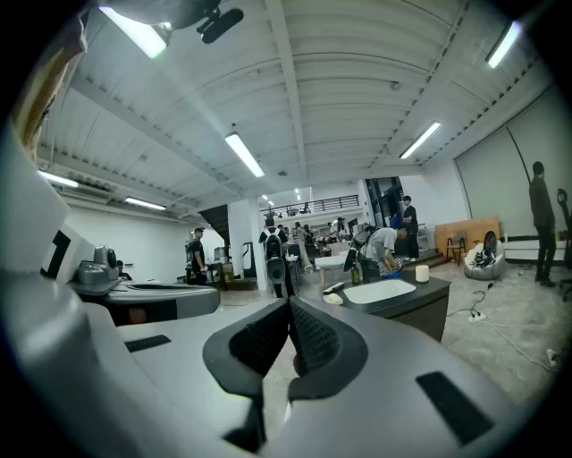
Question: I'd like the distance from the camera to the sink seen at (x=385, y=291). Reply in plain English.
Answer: Depth: 77 cm.

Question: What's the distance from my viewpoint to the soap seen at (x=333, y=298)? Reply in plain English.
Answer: 75 cm, roughly.

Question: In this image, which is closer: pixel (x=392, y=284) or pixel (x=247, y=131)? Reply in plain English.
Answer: Pixel (x=392, y=284) is nearer.

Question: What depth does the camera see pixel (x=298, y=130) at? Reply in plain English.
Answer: 177 cm from the camera.

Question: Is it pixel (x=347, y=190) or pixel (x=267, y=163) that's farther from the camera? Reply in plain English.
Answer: pixel (x=347, y=190)

